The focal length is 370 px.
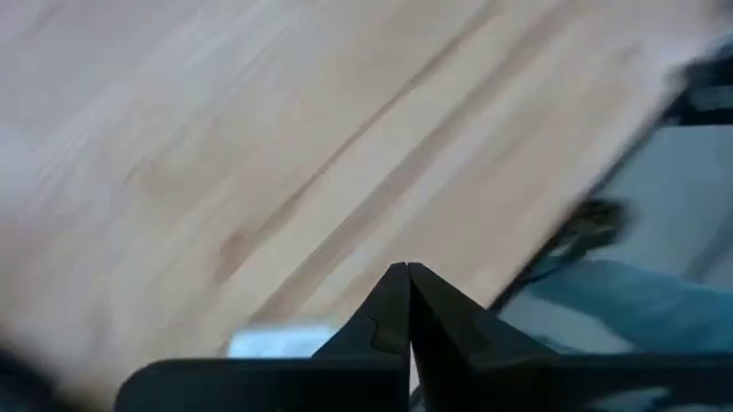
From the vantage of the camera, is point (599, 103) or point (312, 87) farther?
point (599, 103)

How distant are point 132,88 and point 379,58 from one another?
0.616ft

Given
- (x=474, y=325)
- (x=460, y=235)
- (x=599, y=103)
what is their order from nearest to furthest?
(x=474, y=325) → (x=460, y=235) → (x=599, y=103)

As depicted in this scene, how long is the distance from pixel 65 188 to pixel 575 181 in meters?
0.475

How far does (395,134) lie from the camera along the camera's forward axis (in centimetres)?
33.1

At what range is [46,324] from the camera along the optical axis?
0.845ft

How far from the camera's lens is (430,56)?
13.00 inches

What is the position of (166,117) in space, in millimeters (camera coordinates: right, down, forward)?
(-145, -67, 264)

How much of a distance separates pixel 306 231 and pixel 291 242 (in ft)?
0.049

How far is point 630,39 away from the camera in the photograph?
16.36 inches

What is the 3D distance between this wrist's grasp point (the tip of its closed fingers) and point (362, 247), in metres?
0.229

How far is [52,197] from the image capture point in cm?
24.7

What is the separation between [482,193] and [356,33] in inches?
7.65

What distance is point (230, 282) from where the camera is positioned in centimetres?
30.0

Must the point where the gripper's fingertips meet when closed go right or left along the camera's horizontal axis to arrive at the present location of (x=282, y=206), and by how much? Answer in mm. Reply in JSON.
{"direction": "left", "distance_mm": 82}

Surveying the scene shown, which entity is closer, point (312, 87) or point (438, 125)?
point (312, 87)

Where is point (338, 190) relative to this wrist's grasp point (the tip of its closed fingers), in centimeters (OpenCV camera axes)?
(-3.7, -3.6, 21.1)

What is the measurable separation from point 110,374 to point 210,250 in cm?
11.8

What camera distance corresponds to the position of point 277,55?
0.284 m

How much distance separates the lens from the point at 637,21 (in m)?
0.414

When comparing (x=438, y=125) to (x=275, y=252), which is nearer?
(x=275, y=252)

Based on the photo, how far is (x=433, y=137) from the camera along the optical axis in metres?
0.345

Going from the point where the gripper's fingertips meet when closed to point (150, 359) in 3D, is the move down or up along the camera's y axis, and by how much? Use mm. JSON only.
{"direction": "down", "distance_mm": 98}

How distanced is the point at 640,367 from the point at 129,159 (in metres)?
0.302

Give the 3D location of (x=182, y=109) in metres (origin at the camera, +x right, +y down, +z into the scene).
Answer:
(-0.135, -0.073, 0.267)

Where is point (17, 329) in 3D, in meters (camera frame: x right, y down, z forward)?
(-0.241, 0.082, 0.252)

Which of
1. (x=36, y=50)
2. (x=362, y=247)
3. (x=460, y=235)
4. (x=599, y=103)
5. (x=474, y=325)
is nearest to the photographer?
(x=474, y=325)
